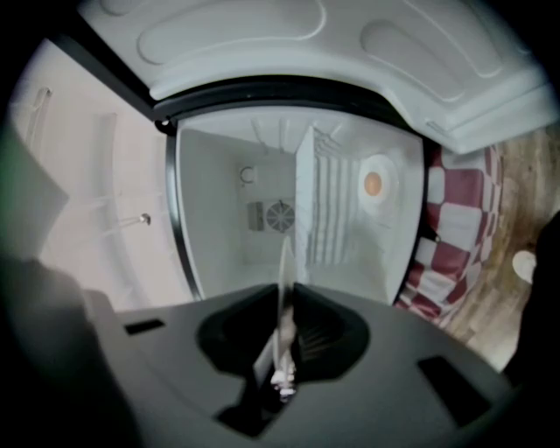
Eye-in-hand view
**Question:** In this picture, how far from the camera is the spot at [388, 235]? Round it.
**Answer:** About 26 cm.

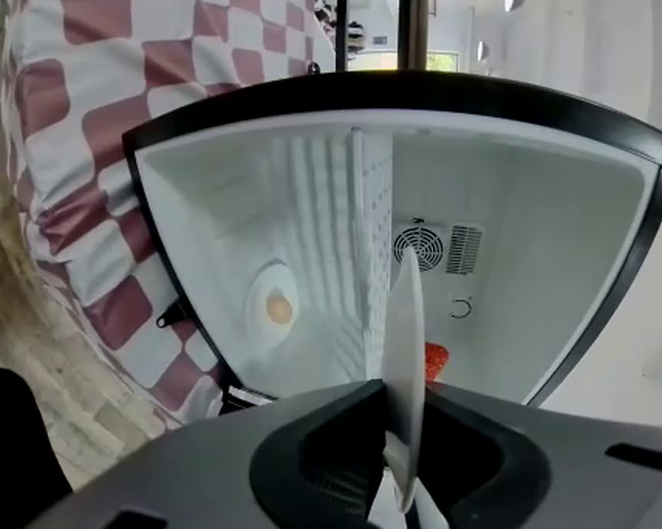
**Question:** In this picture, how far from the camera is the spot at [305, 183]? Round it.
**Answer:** About 38 cm.

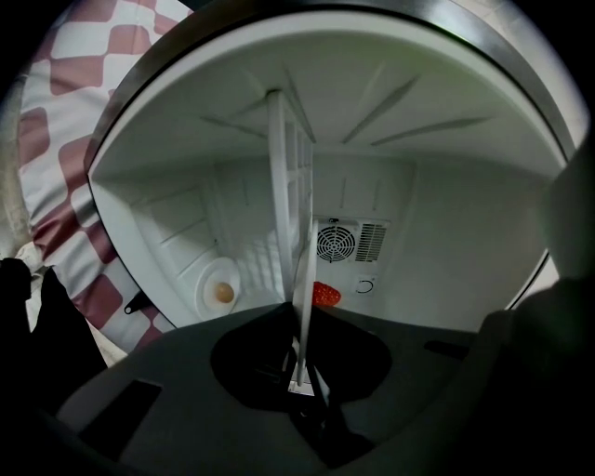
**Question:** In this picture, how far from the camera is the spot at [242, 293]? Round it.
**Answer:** About 37 cm.

